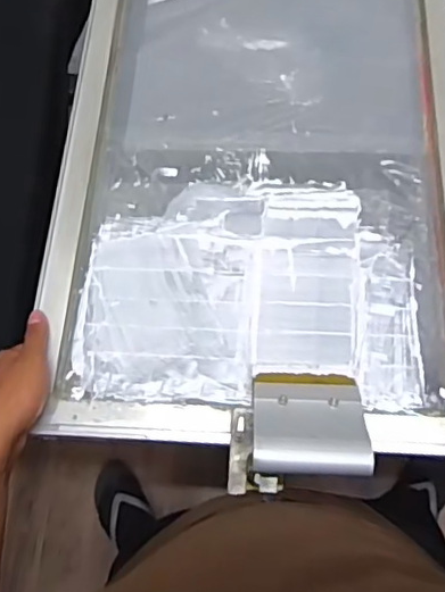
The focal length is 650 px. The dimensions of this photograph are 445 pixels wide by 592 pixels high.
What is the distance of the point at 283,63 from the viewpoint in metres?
0.809

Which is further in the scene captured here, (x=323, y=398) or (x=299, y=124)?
(x=299, y=124)

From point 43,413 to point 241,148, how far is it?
0.371 meters

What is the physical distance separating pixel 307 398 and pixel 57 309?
0.272 m

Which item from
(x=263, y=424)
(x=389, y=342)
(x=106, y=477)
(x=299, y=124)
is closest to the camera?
(x=263, y=424)

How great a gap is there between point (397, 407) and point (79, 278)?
35.8cm

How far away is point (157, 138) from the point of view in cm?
77.9

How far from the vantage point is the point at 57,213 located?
2.371 feet

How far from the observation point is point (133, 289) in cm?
71.2

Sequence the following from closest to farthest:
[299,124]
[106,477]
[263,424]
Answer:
[263,424]
[299,124]
[106,477]

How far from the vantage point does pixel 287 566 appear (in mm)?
411

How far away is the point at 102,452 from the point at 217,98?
1028 millimetres

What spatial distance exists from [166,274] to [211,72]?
0.939 feet

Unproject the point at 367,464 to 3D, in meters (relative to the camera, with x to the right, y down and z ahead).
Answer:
(0.121, 0.140, 0.560)

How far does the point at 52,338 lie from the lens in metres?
0.670

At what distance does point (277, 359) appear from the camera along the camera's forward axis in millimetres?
683

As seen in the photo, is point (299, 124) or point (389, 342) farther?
point (299, 124)

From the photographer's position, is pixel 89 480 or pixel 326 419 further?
pixel 89 480

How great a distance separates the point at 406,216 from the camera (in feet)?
2.364

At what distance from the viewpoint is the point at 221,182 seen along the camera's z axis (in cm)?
74.9

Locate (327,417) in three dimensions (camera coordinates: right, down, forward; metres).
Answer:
(0.095, 0.109, 0.601)

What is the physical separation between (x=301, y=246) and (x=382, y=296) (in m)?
0.103

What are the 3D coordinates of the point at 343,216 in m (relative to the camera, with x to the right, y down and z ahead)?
(0.136, -0.091, 0.727)
